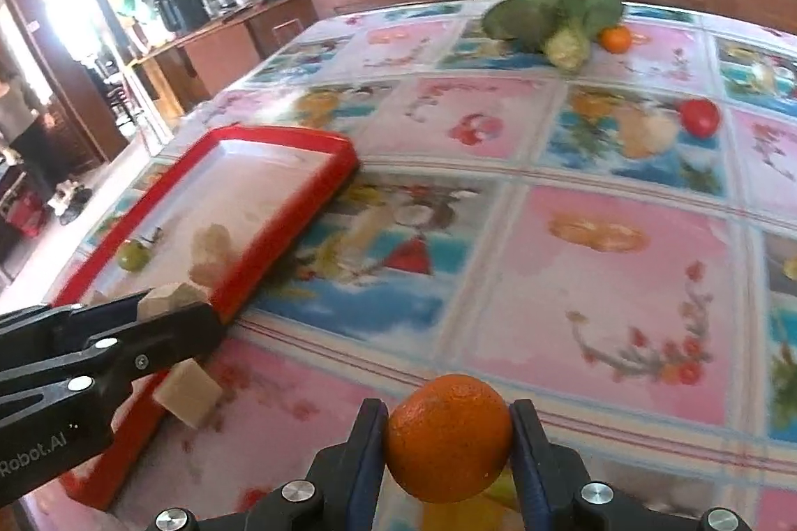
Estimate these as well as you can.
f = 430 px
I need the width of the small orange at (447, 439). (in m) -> 0.034 m.
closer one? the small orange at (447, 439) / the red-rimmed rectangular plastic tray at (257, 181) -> The small orange.
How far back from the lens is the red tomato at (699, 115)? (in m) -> 0.239 m.
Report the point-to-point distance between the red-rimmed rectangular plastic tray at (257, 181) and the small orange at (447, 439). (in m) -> 0.300 m.
